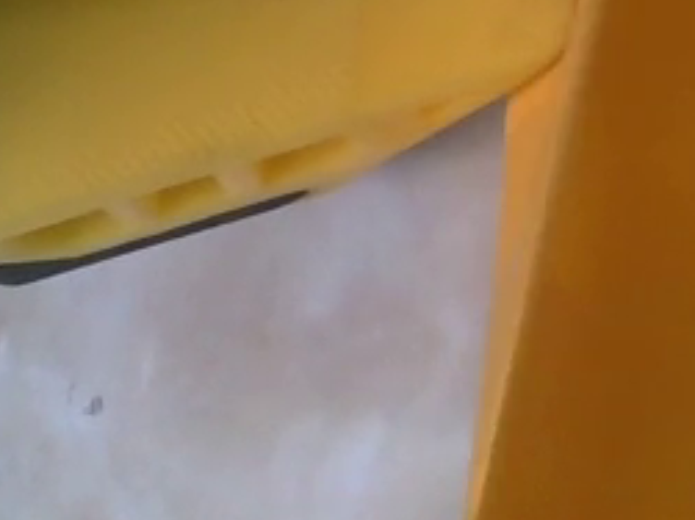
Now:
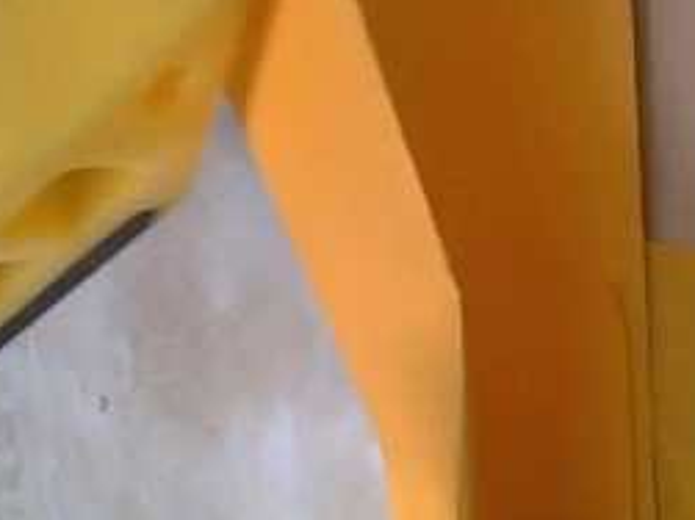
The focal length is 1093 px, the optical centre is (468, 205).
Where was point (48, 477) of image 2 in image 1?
out of view
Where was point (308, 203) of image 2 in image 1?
[527, 203]
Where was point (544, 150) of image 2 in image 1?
out of view
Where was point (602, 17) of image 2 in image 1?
out of view
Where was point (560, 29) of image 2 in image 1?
out of view
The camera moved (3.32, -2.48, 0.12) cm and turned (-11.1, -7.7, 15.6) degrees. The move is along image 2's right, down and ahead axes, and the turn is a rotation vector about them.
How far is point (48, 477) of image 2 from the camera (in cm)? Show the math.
Match in image 1: out of view, so can't triangulate
Estimated depth ≈ 22.4 cm
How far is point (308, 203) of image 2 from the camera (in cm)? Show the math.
Match in image 1: (527, 203)
Lens distortion: small
Without the rotation = (527, 203) rotated by (11.1, 7.7, -15.6) degrees = (645, -48)
Parallax in x = 645 - 308 = 337 px
Pixels from centre = 645 - 468 = 177 px
Depth = (focal length × move right - pixels from centre × move ahead) / parallax = (1093 × 3.32 - 177 × 0.12) / 337 = (3628.76 - 21.24) / 337 = 3607.52 / 337 = 10.7 cm
